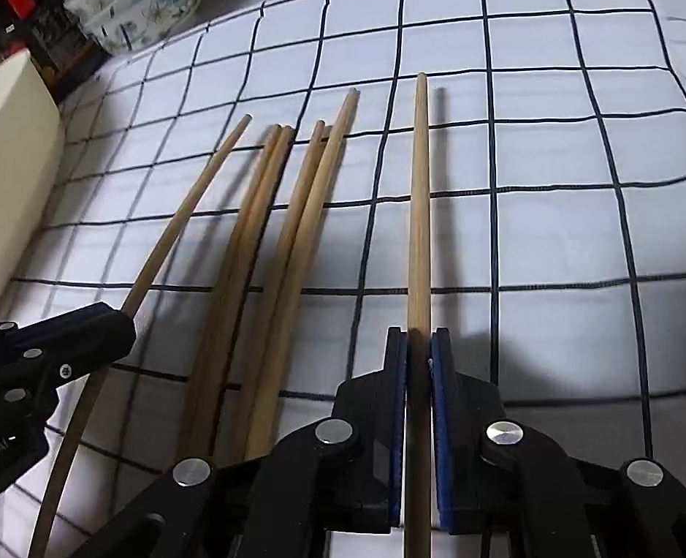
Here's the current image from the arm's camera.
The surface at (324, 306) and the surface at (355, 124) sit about 0.09 m from each other.
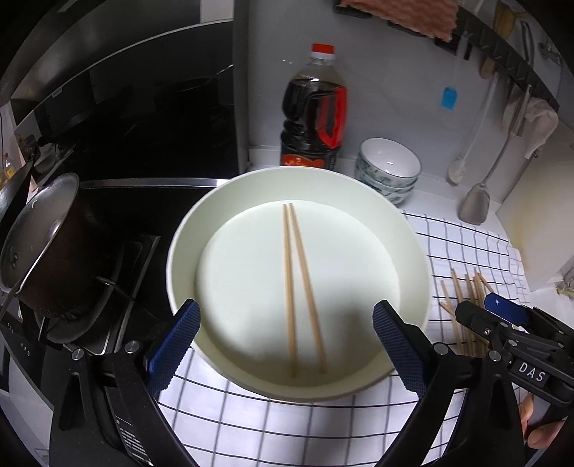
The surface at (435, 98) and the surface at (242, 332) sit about 0.50 m from each other.
